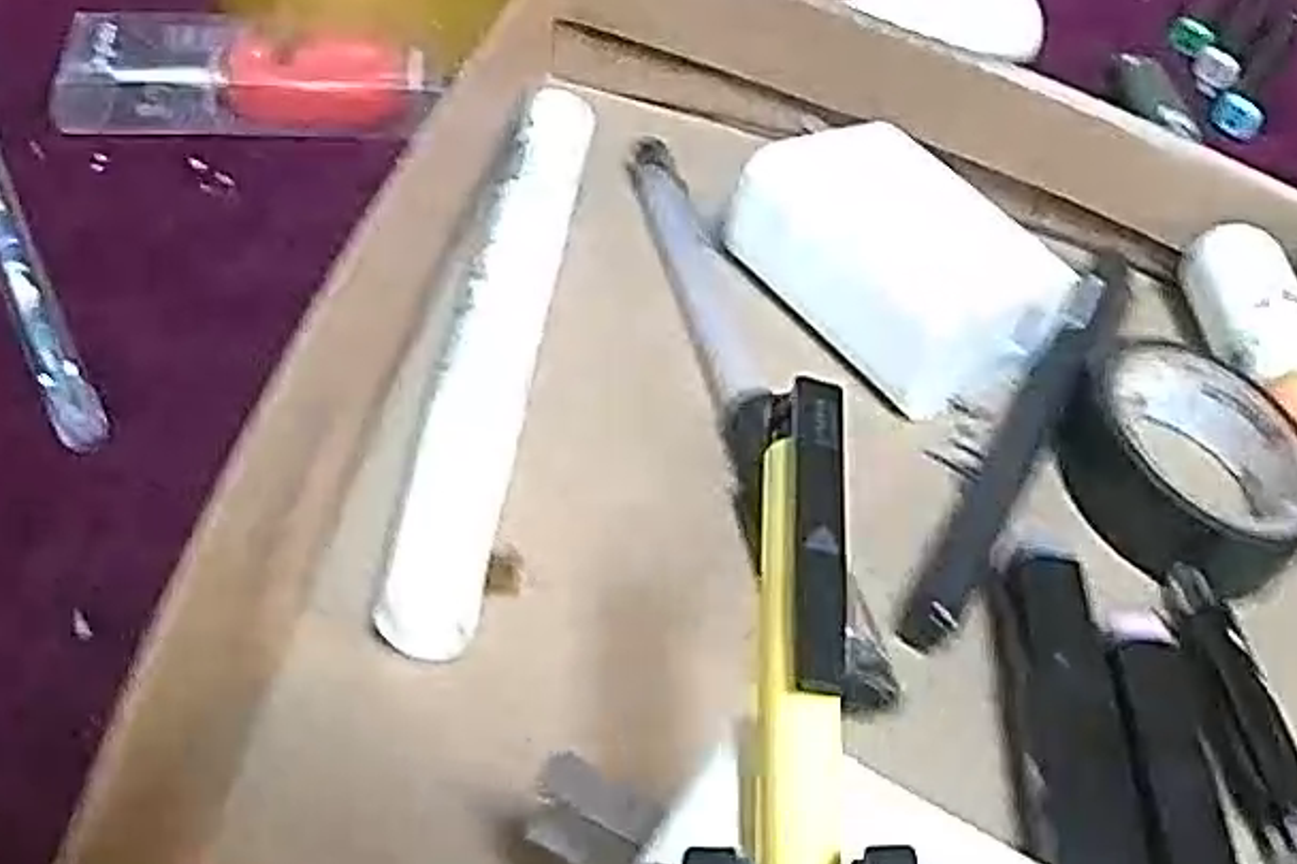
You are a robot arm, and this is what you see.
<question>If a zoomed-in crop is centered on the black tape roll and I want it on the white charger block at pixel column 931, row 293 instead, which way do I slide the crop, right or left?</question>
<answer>Left</answer>
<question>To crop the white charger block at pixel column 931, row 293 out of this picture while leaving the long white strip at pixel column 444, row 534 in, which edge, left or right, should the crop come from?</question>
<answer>Right</answer>
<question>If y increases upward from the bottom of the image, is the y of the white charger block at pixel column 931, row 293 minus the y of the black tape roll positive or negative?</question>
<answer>Positive</answer>
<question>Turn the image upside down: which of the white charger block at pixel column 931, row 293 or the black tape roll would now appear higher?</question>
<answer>The black tape roll</answer>
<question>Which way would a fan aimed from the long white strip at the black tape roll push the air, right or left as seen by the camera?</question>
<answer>Right</answer>
